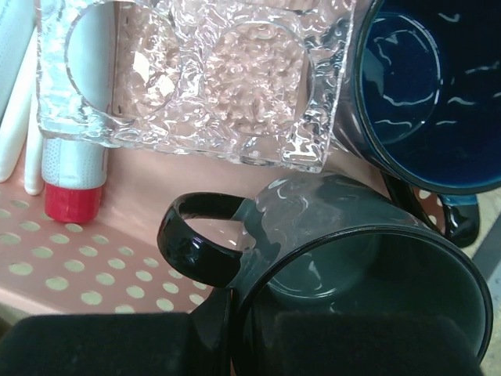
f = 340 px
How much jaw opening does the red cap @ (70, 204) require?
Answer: 1.8 cm
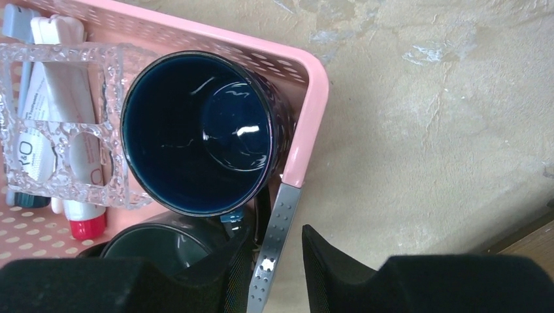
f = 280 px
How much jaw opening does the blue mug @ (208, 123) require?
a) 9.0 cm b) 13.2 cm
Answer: a
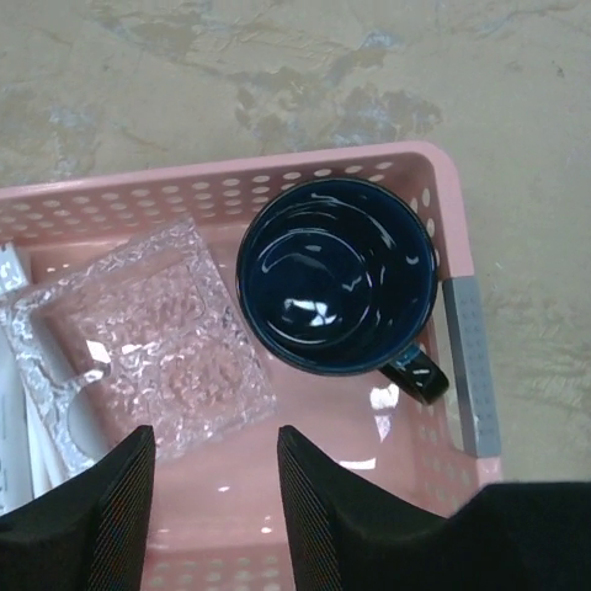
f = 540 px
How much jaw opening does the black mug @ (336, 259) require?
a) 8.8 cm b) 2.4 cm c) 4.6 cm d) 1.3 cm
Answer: a
